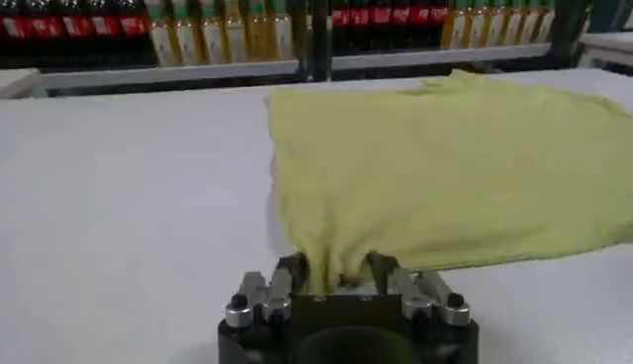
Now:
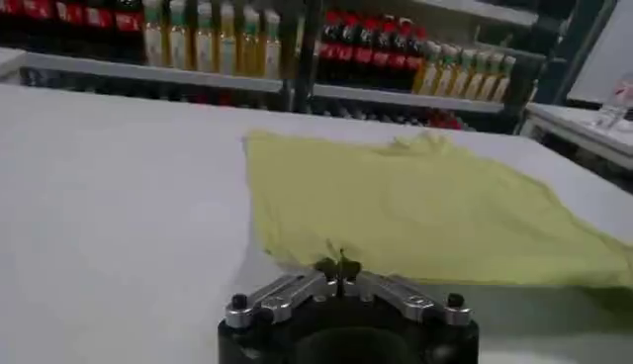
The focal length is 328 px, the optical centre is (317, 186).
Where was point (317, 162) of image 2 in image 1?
[344, 126]
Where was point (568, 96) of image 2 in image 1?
[627, 23]
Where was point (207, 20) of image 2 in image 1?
[210, 8]
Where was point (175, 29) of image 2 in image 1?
[181, 23]
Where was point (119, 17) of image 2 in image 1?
[124, 21]
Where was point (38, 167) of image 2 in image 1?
[36, 171]
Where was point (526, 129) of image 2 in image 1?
[583, 65]
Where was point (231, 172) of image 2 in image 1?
[246, 149]
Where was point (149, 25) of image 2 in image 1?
[155, 24]
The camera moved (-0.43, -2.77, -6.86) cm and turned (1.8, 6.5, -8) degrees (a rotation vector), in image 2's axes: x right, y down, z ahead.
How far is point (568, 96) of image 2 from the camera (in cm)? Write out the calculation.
In image 1: (627, 23)
Lens distortion: small
Corrected for the turn = (627, 23) rotated by (-1.8, -6.5, 8) degrees = (576, 87)
Shift in y = 87 − 96 = -9 px, too small to triangulate
Estimated depth ≈ 224.9 cm
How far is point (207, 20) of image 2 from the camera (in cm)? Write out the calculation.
In image 1: (210, 8)
Lens distortion: small
Corrected for the turn = (210, 8) rotated by (-1.8, -6.5, 8) degrees = (196, -2)
Shift in y = -2 − 20 = -22 px
Pixels from centre = -2 − 186 = -188 px
Depth = (focal length × move down − pixels from centre × move ahead) ÷ shift = (328 × (-2.77) − (-188) × (-6.86)) ÷ (-22) = (-908.56 − 1289.68) ÷ (-22) = -2198.24 ÷ (-22) = 99.9 cm
